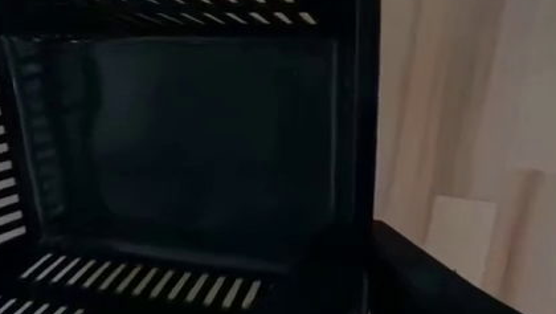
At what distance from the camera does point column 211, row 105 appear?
Approx. 197mm.
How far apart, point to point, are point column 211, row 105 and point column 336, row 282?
Approx. 140mm.
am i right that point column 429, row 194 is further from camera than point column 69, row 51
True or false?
True.
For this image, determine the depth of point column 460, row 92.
Approx. 256mm.
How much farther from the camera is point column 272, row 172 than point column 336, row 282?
Approx. 126mm.
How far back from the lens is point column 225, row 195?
Approx. 208mm.
